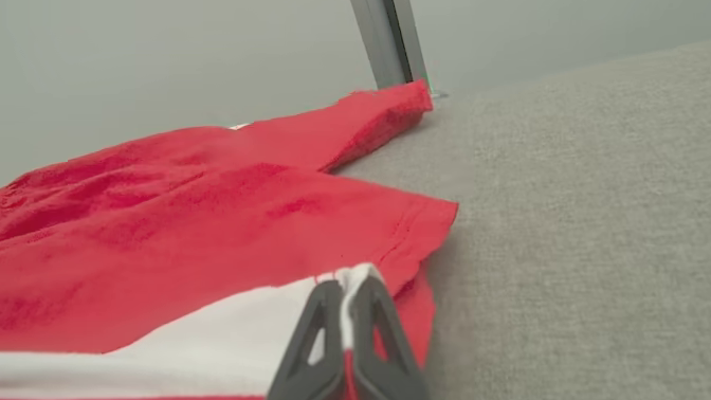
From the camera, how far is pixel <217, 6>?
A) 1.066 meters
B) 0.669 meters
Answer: B
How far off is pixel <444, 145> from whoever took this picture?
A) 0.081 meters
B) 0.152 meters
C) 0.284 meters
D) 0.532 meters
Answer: C
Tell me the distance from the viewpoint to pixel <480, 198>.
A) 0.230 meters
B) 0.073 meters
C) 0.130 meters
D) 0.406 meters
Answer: A
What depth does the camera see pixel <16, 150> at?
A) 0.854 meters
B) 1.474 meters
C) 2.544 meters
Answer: A
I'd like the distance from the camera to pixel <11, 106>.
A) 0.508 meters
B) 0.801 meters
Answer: B
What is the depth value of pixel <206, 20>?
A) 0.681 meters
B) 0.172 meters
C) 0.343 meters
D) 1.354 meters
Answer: A
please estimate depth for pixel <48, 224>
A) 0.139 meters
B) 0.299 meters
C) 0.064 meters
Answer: B
